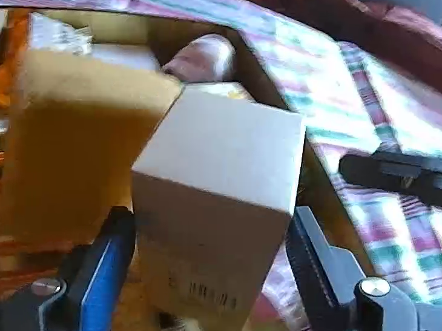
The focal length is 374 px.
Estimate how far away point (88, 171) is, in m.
0.139
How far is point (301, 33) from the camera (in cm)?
52.3
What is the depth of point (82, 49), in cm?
24.5
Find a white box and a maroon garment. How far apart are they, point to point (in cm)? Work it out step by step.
White box: pixel (217, 195), depth ≈ 9.7 cm
Maroon garment: pixel (369, 31), depth ≈ 63.3 cm
Gap across the image ≈ 34.4 cm
Depth gap = 63.3 − 9.7 = 53.6 cm
Total distance = √(gap across the image² + depth gap²) = √(34.4² + 53.6²) = 63.7 cm
